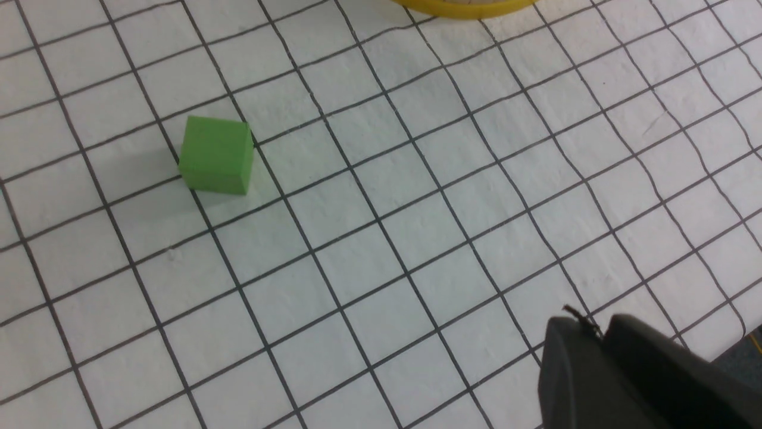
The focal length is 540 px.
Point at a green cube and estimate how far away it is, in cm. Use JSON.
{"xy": [215, 155], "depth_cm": 31.8}
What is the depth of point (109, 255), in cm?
32.8
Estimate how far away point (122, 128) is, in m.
0.353
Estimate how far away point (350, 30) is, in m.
0.404
